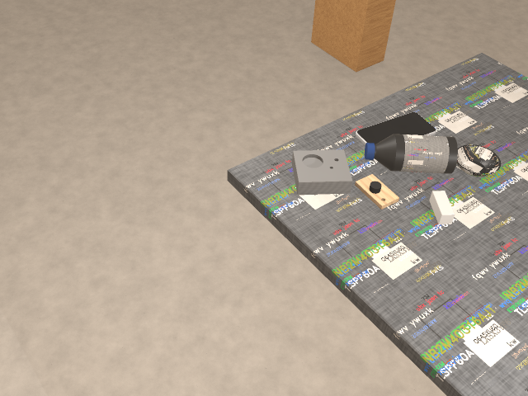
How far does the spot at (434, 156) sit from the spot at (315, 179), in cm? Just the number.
21.2
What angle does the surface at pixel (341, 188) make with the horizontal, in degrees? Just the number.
90
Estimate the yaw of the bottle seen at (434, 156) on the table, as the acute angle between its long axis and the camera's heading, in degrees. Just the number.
90
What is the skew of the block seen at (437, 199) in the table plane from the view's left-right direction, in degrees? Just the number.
85
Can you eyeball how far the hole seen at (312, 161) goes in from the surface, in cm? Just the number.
0.7
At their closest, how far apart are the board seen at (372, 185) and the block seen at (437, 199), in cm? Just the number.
5.4
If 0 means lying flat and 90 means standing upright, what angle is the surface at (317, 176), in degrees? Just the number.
0
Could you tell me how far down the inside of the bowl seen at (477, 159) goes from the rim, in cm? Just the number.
2.1
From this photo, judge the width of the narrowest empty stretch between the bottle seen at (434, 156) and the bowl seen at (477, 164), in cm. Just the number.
0.7
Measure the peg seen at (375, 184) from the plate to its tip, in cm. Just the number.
1.1
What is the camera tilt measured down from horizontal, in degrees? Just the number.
44
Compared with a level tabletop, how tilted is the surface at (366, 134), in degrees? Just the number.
1
